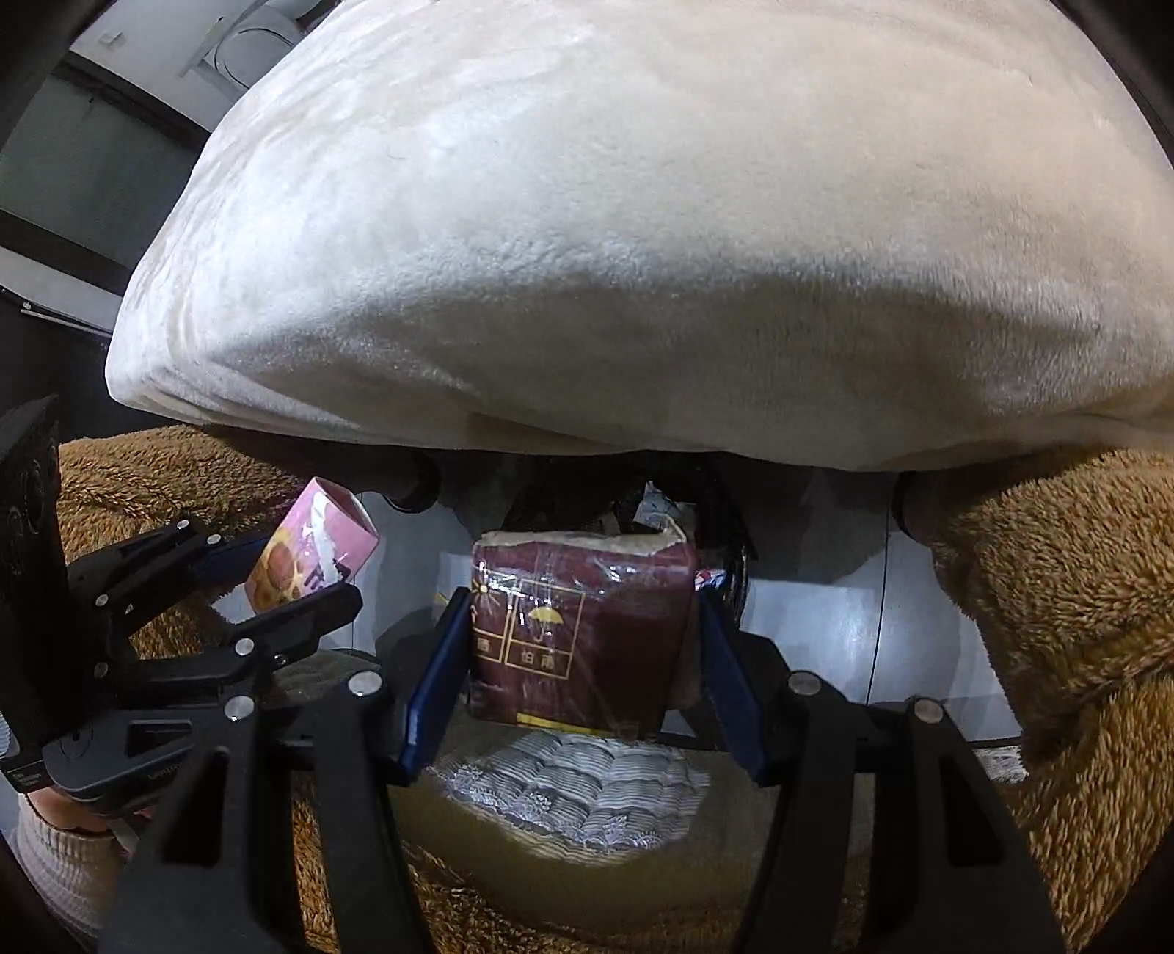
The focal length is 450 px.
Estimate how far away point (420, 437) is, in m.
0.234
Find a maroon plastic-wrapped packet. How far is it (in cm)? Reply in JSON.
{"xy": [579, 624], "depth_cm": 10.1}
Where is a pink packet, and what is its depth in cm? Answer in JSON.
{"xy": [308, 547], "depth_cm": 14.0}
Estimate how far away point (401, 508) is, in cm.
57.2
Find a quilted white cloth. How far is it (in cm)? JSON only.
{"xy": [573, 770], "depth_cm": 34.0}
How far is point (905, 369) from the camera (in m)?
0.108
